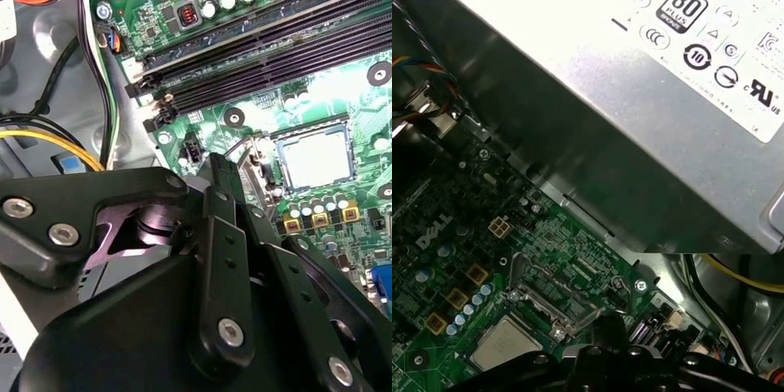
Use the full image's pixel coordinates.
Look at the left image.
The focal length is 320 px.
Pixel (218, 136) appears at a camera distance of 192 mm.
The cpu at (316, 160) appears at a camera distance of 187 mm.
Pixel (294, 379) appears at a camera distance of 69 mm.
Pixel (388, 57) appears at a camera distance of 154 mm.
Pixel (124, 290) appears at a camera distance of 72 mm.
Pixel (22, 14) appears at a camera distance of 173 mm.
